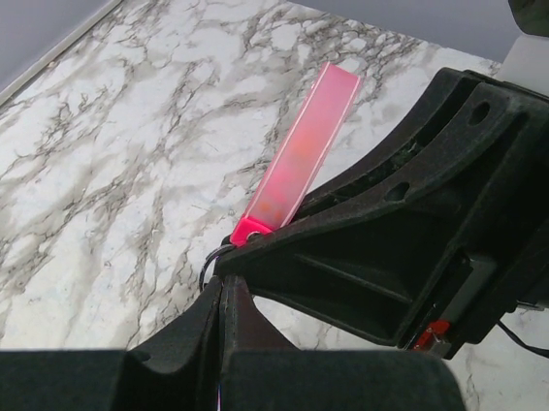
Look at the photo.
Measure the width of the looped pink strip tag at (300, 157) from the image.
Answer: Around 1.7 cm, I'd say.
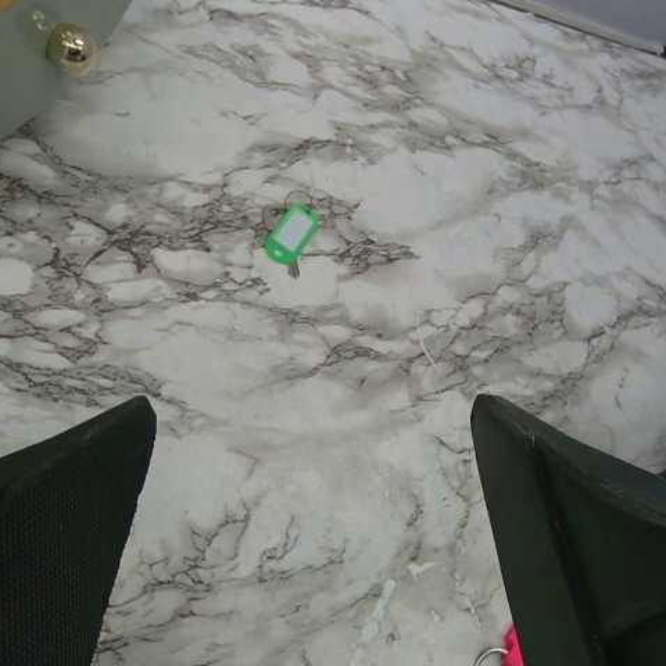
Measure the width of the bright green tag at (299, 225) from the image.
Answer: Around 2.1 cm, I'd say.
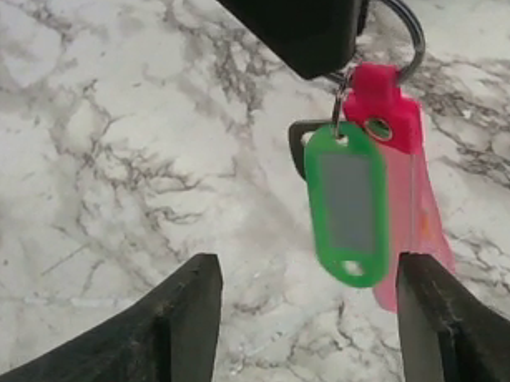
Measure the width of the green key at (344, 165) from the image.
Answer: Around 2.1 cm, I'd say.
